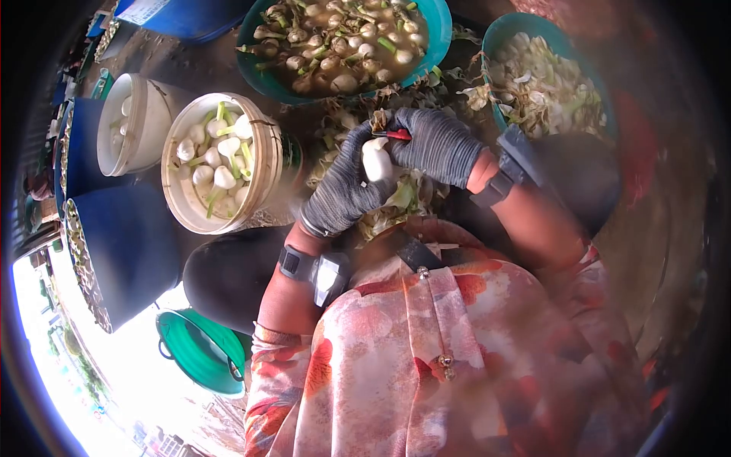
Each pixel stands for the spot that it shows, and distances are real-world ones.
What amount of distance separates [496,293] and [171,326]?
135.0 cm

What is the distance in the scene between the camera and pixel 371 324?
19.0 centimetres

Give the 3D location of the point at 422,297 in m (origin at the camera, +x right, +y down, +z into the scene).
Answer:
(0.048, 0.056, 0.195)

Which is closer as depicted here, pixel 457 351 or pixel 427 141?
pixel 457 351

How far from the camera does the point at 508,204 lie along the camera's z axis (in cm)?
22.3

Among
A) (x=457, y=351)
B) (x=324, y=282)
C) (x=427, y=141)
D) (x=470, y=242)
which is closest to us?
(x=457, y=351)

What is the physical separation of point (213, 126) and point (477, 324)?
0.575 meters

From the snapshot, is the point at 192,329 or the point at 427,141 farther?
the point at 192,329

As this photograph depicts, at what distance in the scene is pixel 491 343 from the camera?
0.147 m

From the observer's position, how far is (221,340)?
2.397 feet

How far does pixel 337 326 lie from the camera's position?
0.665ft

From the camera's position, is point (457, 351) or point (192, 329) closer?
point (457, 351)

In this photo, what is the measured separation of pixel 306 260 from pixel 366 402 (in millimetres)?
184

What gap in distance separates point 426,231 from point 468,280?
131mm

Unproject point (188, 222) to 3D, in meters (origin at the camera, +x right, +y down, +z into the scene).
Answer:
(-0.378, -0.022, 0.391)

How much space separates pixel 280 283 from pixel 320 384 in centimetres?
15.0

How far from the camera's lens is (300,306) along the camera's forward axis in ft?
0.905

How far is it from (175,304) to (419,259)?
1.218 meters

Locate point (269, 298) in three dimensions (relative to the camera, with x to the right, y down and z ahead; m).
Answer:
(-0.131, 0.087, 0.286)

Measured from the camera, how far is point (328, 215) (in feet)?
0.854

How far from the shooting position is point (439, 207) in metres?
0.597

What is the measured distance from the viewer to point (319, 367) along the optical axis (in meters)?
0.178

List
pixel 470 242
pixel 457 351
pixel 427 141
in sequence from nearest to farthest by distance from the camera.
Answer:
pixel 457 351, pixel 427 141, pixel 470 242
